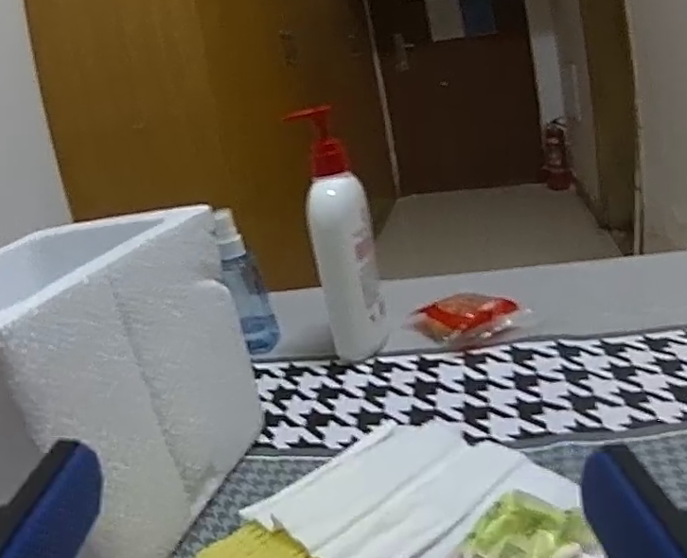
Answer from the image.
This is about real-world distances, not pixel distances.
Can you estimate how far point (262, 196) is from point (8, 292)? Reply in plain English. The distance separating point (8, 292) and point (262, 196) is roughly 140.4cm.
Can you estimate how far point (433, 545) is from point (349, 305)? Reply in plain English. The distance separating point (349, 305) and point (433, 545) is roughly 21.9cm.
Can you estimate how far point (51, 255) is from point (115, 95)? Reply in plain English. The distance separating point (115, 95) and point (51, 255) is roughly 130.2cm.
